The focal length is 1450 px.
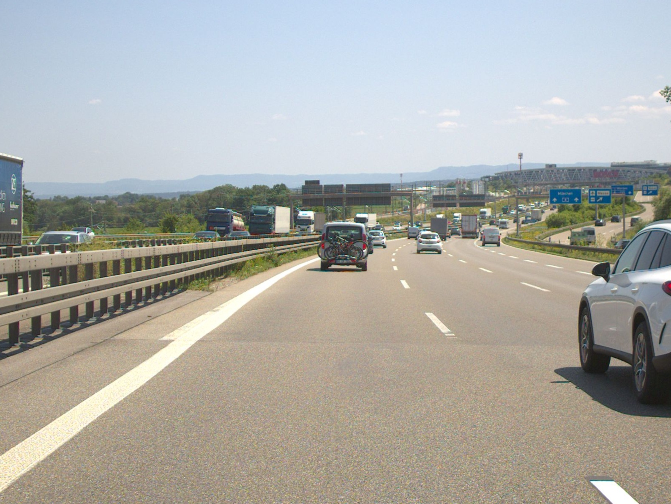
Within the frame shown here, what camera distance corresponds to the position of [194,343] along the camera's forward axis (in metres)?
18.7

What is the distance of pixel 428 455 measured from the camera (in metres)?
9.74

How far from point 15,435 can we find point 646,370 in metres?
6.36

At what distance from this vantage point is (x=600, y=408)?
1250 centimetres

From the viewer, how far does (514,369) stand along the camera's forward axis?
16.0 m

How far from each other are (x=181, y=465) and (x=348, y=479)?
120cm

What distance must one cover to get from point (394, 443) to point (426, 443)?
247 millimetres

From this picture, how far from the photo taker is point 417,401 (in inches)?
504

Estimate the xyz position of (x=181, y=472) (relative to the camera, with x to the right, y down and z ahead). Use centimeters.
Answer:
(-96, 136, 901)

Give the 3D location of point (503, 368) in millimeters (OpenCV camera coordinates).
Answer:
(1857, 1280, 15962)

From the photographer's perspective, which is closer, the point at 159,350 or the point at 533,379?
the point at 533,379

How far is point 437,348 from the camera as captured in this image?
18.6 metres

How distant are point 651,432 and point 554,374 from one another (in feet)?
14.2

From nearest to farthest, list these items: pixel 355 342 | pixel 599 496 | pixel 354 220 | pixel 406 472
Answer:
1. pixel 599 496
2. pixel 406 472
3. pixel 355 342
4. pixel 354 220

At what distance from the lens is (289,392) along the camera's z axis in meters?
13.5

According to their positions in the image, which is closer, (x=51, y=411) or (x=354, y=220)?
(x=51, y=411)

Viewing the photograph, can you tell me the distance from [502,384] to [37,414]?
484cm

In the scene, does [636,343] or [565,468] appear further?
[636,343]

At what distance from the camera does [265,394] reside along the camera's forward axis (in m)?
13.3

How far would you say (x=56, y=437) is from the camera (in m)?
10.5

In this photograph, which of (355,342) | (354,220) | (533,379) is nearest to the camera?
(533,379)

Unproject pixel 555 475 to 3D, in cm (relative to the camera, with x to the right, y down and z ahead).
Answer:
(138, 139, 908)

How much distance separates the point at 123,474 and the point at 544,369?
796 centimetres
